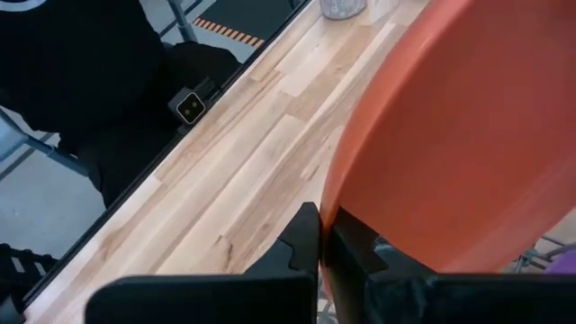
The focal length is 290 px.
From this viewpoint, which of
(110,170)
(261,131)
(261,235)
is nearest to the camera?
(261,235)

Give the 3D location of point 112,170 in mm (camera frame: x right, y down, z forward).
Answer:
(-435, 16, 710)

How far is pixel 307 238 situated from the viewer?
74 mm

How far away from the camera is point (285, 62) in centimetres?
55.1

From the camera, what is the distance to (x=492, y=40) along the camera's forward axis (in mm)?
97

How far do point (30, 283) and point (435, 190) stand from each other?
2.262 ft

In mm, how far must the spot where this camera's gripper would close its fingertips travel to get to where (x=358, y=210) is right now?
19

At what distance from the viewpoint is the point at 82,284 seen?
1.353 feet

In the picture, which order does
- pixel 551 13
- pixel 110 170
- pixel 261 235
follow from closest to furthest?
pixel 551 13 < pixel 261 235 < pixel 110 170

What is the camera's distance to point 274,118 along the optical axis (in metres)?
0.485

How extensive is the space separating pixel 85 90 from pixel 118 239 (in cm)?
42.9

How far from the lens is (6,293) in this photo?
47.6 cm

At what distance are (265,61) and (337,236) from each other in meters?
0.543

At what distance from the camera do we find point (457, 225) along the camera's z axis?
0.143 metres

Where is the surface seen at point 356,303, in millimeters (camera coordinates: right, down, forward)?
(15, 30, 63)

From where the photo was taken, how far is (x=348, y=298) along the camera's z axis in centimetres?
6.8

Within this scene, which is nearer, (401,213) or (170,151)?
(401,213)

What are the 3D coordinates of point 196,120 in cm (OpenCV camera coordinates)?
(-16.6, -7.8, 51.7)

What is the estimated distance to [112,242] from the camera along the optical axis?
43.7cm

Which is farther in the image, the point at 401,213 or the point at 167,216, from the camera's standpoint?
the point at 167,216

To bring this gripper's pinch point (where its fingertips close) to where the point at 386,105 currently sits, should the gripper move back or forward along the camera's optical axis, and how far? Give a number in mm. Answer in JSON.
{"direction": "back", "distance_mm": 33}

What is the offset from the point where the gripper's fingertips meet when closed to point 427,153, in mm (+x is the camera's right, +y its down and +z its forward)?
(45, -23, 7)

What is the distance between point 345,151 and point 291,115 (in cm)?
39.9

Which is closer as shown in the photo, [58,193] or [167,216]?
[167,216]

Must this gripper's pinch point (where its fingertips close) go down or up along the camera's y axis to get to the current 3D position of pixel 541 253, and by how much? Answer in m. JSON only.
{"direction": "down", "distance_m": 0.071}

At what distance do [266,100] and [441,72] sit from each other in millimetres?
431

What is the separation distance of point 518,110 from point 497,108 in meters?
0.011
